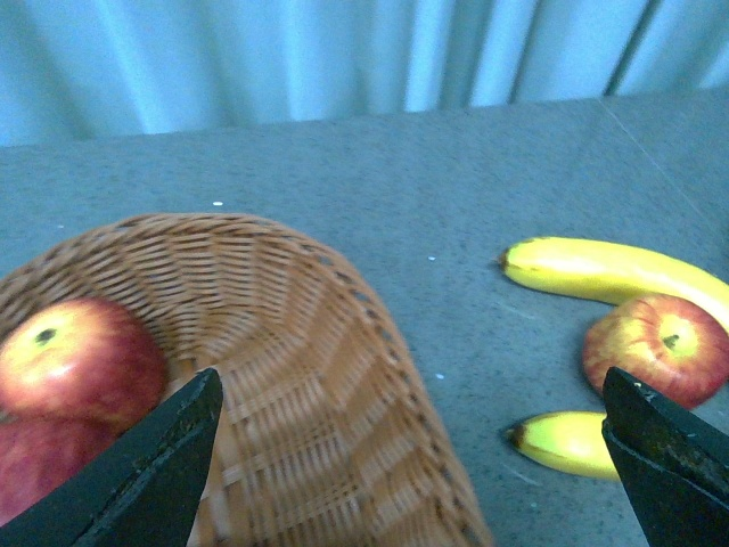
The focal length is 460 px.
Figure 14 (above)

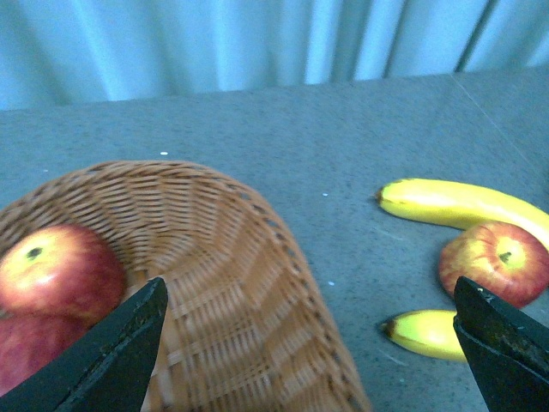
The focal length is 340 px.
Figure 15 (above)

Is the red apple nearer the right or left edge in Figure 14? left
